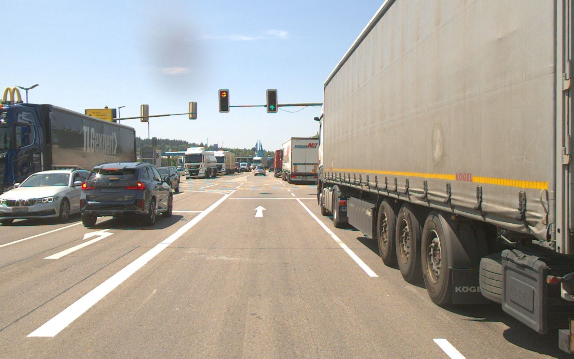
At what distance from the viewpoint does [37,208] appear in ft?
52.1

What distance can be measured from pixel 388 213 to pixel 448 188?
2.94m

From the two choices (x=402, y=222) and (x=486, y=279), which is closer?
(x=486, y=279)

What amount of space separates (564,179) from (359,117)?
7.36 metres

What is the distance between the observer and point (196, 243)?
11.4 m

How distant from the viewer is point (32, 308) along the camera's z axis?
604cm

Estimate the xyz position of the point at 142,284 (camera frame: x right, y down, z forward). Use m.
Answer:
(-1.91, 1.32, 7.28)

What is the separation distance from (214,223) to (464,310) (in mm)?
10604

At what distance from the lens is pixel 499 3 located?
4513 mm

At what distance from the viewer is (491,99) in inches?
185

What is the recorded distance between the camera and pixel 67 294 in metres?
6.71

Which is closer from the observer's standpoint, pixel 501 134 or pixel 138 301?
pixel 501 134

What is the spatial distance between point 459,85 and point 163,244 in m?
7.25

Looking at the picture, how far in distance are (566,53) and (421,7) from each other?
3.39 m

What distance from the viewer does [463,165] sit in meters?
5.38

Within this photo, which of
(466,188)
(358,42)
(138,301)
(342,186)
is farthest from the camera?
(342,186)

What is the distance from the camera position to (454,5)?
18.4 ft

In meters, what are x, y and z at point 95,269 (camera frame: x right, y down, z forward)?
(-2.91, 1.30, 8.37)

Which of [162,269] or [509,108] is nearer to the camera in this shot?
[509,108]

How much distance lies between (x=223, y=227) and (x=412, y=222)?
7831 millimetres

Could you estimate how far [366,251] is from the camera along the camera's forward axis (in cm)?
1045

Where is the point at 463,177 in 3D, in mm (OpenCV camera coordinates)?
(1700, -19, 5342)

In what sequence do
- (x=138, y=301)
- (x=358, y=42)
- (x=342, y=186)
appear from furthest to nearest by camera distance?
(x=342, y=186), (x=358, y=42), (x=138, y=301)
